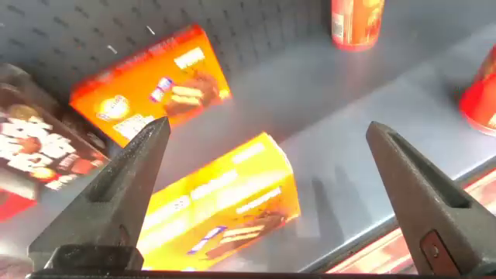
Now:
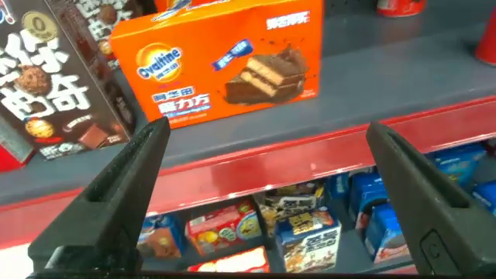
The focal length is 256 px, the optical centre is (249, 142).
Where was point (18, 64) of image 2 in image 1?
out of view
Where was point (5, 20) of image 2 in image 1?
out of view
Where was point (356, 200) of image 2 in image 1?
hidden
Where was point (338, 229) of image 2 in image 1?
hidden
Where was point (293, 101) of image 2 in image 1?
[278, 227]
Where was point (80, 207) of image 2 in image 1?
on the gripper
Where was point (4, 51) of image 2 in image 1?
out of view
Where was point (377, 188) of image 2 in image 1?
hidden
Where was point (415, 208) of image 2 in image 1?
on the gripper
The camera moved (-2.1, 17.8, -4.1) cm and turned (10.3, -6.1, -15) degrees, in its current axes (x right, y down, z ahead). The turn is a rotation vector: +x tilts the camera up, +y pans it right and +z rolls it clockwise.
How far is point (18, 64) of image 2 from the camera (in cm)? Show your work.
Match in image 1: out of view, so can't triangulate
Depth by eye ≈ 19.8 cm
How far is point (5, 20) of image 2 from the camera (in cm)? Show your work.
Match in image 1: out of view, so can't triangulate
Depth by eye ≈ 17.7 cm
